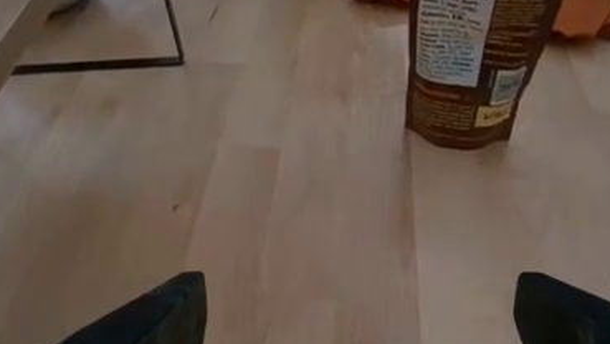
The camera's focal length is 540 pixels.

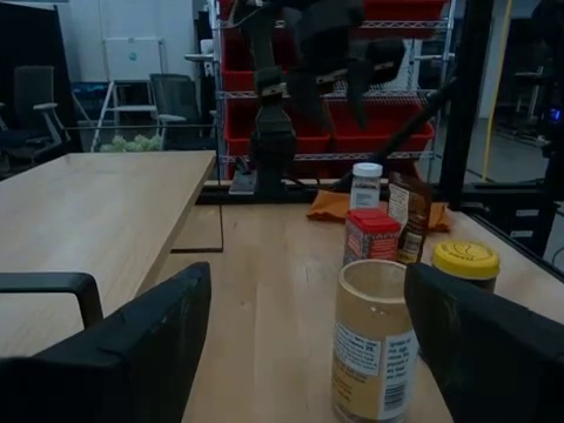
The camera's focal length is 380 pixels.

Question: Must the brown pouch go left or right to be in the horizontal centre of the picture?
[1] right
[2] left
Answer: 2

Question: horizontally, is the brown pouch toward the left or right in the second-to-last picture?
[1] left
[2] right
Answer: 2

